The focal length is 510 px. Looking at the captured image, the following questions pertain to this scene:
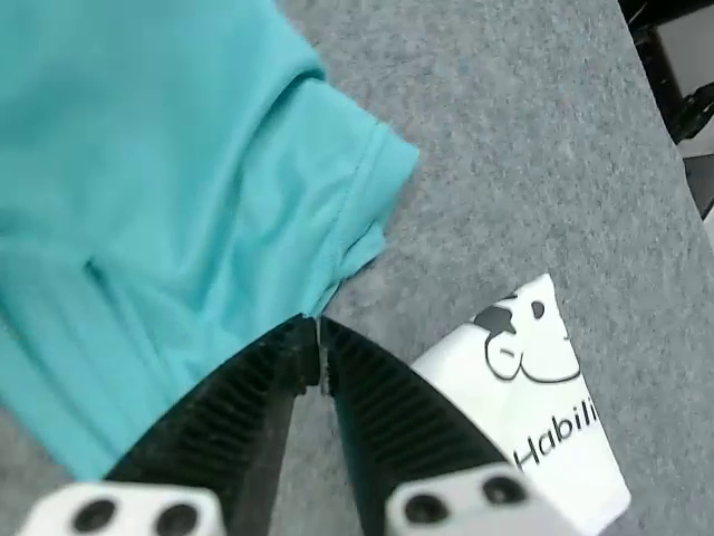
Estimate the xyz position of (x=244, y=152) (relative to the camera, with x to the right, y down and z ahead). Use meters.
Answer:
(-0.049, -0.050, 0.235)

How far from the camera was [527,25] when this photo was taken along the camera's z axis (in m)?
0.321

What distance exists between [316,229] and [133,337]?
0.096 metres

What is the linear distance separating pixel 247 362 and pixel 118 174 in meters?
0.135

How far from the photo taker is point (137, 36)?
215 mm

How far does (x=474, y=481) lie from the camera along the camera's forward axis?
0.258 ft

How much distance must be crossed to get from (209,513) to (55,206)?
169 mm

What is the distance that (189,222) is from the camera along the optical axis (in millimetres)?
223

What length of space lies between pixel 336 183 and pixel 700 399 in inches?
13.95

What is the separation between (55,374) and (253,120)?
0.136 m

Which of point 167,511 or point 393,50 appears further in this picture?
point 393,50

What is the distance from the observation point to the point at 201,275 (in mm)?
225

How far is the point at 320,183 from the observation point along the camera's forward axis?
0.252 metres

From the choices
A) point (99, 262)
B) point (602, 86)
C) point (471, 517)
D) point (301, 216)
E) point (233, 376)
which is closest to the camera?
point (471, 517)

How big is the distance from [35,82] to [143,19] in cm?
5.1

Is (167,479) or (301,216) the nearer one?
(167,479)

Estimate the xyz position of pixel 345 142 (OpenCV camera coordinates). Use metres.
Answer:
(-0.003, -0.061, 0.259)

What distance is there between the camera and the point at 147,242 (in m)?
0.215

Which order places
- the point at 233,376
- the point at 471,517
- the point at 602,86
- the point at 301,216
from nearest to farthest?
1. the point at 471,517
2. the point at 233,376
3. the point at 301,216
4. the point at 602,86

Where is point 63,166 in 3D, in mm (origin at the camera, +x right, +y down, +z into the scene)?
(-114, -37, 201)

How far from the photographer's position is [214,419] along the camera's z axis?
0.095 metres

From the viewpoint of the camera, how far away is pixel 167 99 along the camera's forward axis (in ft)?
0.721

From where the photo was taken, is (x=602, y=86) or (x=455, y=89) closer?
(x=455, y=89)
